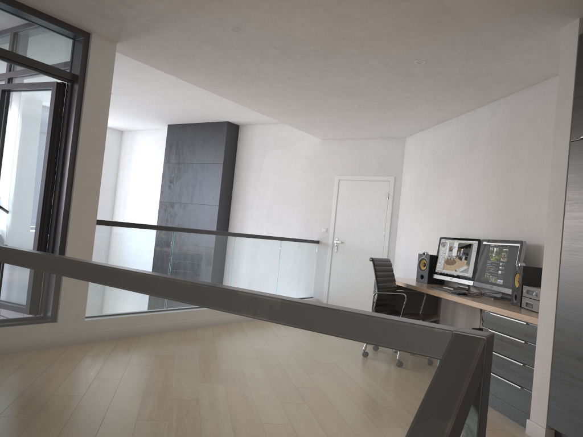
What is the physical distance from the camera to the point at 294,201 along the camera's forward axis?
8229 millimetres

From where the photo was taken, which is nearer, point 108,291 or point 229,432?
point 229,432

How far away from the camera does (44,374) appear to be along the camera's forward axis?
1448 millimetres

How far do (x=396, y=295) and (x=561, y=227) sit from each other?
241cm

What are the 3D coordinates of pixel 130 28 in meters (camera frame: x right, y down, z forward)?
(-1.33, -1.57, 4.18)

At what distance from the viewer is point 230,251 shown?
6.20 m

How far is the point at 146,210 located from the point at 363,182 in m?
4.82

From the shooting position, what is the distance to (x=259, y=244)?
6.68m

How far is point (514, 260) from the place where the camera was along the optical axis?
169 inches

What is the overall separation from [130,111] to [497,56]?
6.53m

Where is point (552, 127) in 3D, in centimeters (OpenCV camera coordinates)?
(220, -77, 426)

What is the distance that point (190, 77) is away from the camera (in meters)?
5.36

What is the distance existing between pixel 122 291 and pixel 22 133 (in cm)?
390

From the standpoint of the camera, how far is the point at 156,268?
5.24m

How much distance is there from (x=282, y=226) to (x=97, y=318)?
699 cm

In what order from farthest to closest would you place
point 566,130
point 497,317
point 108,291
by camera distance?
point 497,317
point 566,130
point 108,291

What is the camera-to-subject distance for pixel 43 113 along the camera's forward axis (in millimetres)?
4429

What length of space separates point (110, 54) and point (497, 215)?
3905mm

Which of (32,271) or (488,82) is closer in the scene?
(32,271)

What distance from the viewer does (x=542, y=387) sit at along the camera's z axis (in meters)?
3.21

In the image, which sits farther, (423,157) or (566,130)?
(423,157)

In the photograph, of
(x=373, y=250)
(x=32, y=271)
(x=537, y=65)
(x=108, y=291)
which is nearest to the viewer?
(x=108, y=291)

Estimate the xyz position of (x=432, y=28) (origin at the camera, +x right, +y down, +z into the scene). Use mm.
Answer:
(1009, -1354, 3601)
